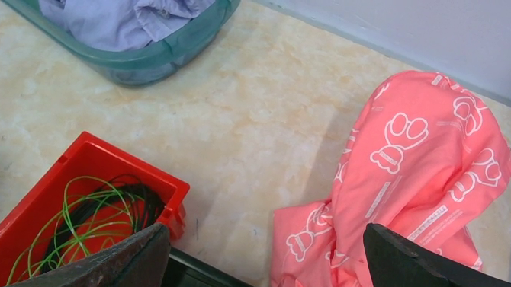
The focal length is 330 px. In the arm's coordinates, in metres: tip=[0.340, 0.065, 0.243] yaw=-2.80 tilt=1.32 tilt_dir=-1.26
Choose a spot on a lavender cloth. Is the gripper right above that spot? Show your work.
Lavender cloth: pixel (111, 24)
Spot straight below the gripper: (245, 284)
Offset right in the picture ≈ -0.178 m
Offset up in the picture ≈ 0.305 m
Picture right, in the arm's axes = (cos(yaw), sin(yaw)) = (cos(-2.80), sin(-2.80)) = (-0.942, -0.335)
Picture up, in the arm's axes = (-sin(yaw), cos(yaw)) = (0.335, -0.942)
Move = offset right × picture right + offset up × picture up = -0.178 × (-0.942, -0.335) + 0.305 × (0.335, -0.942) = (0.270, -0.228) m
New position = tip + move = (0.340, 0.065) + (0.270, -0.228) = (0.610, -0.163) m
Distance to move = √(0.270² + (-0.228)²) = 0.353 m
Lined up (within 0.02 m)? 0.353 ≥ 0.02, so no
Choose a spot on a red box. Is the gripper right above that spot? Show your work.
Red box: pixel (91, 157)
Spot straight below the gripper: (245, 284)
Offset right in the picture ≈ -0.158 m
Offset up in the picture ≈ 0.120 m
Picture right, in the arm's axes = (cos(yaw), sin(yaw)) = (cos(-2.80), sin(-2.80)) = (-0.942, -0.335)
Picture up, in the arm's axes = (-sin(yaw), cos(yaw)) = (0.335, -0.942)
Move = offset right × picture right + offset up × picture up = -0.158 × (-0.942, -0.335) + 0.120 × (0.335, -0.942) = (0.189, -0.060) m
New position = tip + move = (0.340, 0.065) + (0.189, -0.060) = (0.529, 0.005) m
Distance to move = √(0.189² + (-0.060)²) = 0.198 m
Lined up (within 0.02 m)? 0.198 ≥ 0.02, so no
